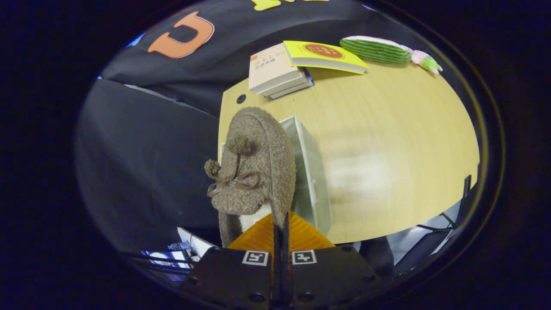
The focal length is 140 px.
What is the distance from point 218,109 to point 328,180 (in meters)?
0.883

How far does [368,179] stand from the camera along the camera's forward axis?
0.932 feet

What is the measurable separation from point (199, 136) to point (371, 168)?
3.142ft

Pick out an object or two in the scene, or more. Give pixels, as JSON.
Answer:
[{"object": "shoe", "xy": [254, 163]}]

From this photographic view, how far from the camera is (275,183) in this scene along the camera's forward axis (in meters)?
0.120

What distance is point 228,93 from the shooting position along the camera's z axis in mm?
650

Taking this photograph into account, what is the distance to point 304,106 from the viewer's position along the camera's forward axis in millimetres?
420

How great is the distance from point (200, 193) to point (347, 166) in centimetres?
92.9

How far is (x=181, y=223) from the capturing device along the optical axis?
0.656 m

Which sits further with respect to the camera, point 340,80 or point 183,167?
point 183,167

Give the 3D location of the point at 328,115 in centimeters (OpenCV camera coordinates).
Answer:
(14.4, -13.8, 37.3)

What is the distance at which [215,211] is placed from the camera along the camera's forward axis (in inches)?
36.17

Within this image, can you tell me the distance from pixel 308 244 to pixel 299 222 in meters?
0.035

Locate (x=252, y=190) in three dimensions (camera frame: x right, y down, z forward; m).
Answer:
(-0.024, 0.035, 0.120)

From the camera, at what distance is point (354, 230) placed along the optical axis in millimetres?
264

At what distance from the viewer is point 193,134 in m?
0.781

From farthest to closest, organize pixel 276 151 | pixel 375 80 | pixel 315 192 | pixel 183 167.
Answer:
pixel 183 167 > pixel 375 80 > pixel 315 192 > pixel 276 151

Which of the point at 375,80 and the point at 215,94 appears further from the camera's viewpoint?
the point at 215,94
